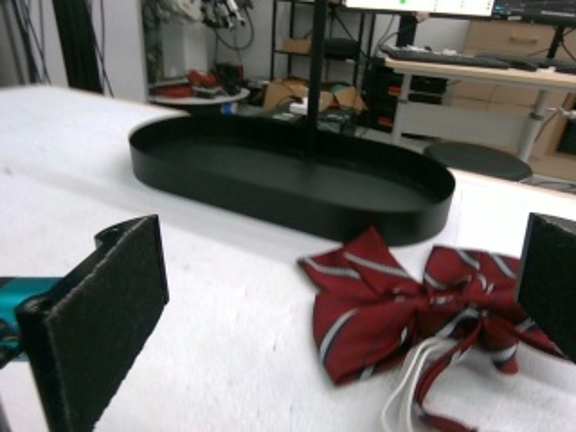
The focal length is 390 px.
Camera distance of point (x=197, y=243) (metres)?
0.264 m
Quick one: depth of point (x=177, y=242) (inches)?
10.4 in
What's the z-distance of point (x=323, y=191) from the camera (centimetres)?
35.2 cm
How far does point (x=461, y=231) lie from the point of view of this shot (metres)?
0.304 m
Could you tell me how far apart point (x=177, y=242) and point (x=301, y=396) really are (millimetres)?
140 mm
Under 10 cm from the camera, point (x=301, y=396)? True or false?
false
